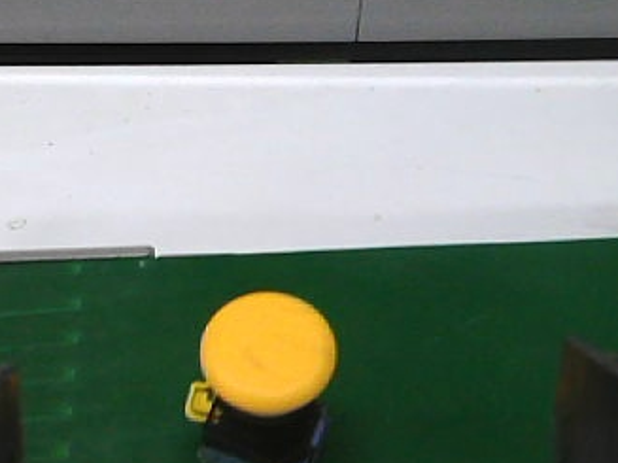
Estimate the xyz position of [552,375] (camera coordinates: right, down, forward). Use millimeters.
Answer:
(88, 52, 341)

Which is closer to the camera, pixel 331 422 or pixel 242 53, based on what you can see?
pixel 331 422

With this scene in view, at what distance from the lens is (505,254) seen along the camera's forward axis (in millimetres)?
373

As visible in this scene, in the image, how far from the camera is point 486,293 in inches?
14.23

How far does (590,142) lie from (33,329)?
0.31 metres

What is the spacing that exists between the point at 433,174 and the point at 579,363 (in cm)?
38.1

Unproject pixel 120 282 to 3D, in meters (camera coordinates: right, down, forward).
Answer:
(-0.073, 0.020, 0.356)

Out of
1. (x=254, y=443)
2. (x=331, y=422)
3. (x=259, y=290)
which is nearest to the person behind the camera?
(x=254, y=443)

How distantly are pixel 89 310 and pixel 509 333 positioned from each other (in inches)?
6.21

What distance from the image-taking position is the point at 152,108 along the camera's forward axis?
50.8 centimetres

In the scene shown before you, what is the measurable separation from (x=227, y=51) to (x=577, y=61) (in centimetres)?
20.5

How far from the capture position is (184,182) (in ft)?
1.56

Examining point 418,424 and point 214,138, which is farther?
point 214,138

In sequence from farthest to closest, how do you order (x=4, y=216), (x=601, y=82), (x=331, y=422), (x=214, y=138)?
(x=601, y=82), (x=214, y=138), (x=4, y=216), (x=331, y=422)

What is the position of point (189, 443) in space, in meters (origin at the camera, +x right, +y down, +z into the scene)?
(-0.041, 0.072, 0.318)

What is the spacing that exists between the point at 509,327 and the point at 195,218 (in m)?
0.18

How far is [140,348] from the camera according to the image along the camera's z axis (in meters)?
0.34

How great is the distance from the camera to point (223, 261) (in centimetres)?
36.4

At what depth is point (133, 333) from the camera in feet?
1.13

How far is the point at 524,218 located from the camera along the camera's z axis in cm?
47.1

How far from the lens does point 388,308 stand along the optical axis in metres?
0.35

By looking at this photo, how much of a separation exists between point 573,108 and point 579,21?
0.05 metres

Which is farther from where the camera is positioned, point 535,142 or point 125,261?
point 535,142
